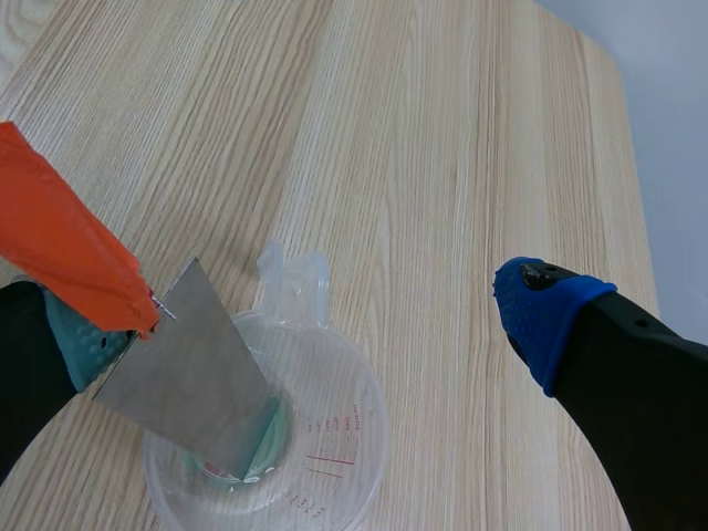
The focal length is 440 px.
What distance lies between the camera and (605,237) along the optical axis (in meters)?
0.442

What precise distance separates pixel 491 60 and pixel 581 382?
0.457m

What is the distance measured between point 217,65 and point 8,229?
28.3 cm

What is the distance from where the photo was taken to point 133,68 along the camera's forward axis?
0.931ft

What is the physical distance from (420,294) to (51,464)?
9.27 inches

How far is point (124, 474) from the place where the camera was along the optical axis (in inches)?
8.28

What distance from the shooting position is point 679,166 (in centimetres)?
61.2

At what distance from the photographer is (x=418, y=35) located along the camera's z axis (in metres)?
0.422

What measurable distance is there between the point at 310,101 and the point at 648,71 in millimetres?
506

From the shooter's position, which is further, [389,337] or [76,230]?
[389,337]

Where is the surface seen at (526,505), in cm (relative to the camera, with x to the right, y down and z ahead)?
(11.6, 17.0, 30.0)

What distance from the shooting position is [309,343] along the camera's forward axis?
0.198 metres

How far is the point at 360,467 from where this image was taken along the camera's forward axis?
18.1 cm

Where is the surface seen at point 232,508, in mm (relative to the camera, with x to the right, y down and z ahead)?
(-67, 129, 225)

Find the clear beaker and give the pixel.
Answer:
[352,448]

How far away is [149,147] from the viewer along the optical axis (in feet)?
0.888

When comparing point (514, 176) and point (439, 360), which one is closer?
point (439, 360)

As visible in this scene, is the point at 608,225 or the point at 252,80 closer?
the point at 252,80
